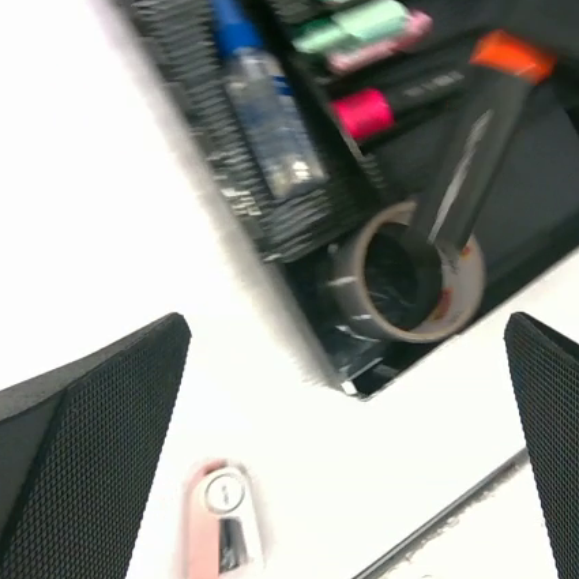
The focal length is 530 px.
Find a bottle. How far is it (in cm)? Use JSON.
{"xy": [259, 102], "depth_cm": 31.2}
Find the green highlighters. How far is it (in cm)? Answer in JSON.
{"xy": [368, 26], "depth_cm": 34.1}
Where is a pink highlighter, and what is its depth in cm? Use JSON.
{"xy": [364, 112], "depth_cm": 34.3}
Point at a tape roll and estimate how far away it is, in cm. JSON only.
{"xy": [388, 329], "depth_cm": 30.4}
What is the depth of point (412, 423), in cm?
35.4
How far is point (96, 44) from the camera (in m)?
0.314
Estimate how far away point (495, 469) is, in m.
0.369
